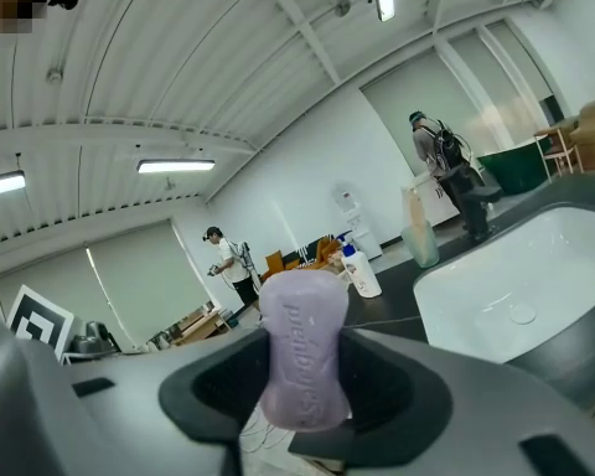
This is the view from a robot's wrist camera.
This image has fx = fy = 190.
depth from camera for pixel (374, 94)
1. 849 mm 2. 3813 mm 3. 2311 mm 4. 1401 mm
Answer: 3. 2311 mm
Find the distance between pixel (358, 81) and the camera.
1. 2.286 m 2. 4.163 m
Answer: 1. 2.286 m
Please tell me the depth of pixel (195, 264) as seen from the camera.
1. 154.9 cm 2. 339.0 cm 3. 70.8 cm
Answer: 2. 339.0 cm
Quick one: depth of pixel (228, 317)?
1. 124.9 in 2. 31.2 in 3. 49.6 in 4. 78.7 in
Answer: 1. 124.9 in
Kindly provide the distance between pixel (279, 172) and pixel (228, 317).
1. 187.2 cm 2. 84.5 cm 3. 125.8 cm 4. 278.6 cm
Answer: 4. 278.6 cm
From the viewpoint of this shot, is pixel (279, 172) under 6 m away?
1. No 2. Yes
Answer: 2. Yes
